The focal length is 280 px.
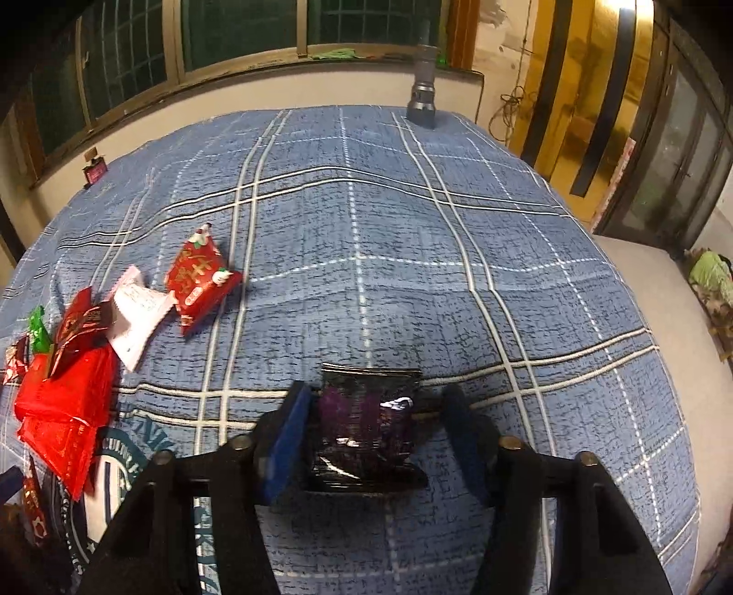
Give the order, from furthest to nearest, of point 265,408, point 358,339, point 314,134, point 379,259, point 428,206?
1. point 314,134
2. point 428,206
3. point 379,259
4. point 358,339
5. point 265,408

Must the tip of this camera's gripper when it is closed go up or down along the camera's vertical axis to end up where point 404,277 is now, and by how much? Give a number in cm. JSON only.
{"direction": "up", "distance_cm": 5.8}

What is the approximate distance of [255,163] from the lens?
199 millimetres

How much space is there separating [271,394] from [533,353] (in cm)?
14.1

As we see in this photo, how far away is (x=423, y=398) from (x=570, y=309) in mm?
124

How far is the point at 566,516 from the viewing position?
0.049 m

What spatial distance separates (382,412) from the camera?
10.9 centimetres

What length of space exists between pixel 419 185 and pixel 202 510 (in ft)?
0.826

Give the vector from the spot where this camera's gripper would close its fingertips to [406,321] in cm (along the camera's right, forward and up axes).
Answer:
(1.6, 1.7, 3.3)

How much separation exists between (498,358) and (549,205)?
0.206 metres

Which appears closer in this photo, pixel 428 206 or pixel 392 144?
pixel 428 206

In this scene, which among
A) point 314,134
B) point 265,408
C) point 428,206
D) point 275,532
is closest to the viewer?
point 275,532

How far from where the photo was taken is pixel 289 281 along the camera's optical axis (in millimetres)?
156

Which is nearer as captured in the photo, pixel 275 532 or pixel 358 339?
pixel 275 532

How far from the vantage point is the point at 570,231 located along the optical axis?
0.210 metres

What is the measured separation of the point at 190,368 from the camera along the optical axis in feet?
0.421

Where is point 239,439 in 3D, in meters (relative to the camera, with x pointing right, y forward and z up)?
(-0.041, 0.074, -0.038)

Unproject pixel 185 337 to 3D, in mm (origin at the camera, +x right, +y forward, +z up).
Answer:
(-112, 140, -13)

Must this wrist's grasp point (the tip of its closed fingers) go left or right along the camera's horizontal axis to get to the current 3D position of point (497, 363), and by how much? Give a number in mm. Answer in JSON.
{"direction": "right", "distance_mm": 64}

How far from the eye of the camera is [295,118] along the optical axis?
28.2cm

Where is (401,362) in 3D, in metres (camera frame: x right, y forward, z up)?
(0.013, 0.136, -0.023)

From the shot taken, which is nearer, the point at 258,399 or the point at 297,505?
the point at 297,505

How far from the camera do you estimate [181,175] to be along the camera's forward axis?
19.3cm

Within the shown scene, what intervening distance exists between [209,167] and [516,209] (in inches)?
11.03

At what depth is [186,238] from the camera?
175 millimetres

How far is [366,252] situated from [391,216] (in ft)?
0.108

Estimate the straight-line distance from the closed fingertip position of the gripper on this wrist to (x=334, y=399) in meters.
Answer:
0.025
